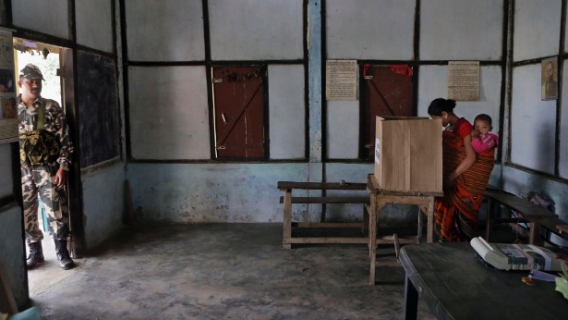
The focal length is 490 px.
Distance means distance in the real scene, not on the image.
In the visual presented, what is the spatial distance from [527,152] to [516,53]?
3.94ft

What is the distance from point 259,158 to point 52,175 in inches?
97.9

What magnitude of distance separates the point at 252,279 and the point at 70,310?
1.50 m

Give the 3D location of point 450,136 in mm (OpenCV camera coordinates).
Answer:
(1502, -213, 4395)

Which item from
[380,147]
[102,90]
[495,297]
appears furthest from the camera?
[102,90]

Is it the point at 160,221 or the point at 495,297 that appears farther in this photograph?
the point at 160,221

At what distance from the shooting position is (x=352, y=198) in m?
5.51

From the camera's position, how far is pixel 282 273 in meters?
4.54

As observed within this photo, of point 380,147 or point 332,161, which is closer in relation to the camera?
point 380,147

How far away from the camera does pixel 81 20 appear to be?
5.04 m

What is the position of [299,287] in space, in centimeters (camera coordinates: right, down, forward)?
(14, 110, 420)

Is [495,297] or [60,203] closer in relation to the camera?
[495,297]

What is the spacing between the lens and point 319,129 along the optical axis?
608cm

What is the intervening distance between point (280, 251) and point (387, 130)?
1.95 meters

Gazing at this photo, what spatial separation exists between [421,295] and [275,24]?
455 cm

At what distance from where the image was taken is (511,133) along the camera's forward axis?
597cm

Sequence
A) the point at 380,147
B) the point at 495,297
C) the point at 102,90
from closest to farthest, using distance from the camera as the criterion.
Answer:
the point at 495,297, the point at 380,147, the point at 102,90

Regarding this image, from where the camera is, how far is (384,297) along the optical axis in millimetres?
3974

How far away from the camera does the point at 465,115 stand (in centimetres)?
607

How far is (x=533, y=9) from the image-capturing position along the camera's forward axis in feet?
17.5

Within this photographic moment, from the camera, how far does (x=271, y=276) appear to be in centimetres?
447

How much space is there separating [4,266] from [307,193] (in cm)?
350

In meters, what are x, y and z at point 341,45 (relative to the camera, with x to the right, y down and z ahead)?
(0.71, -1.41, 6.01)
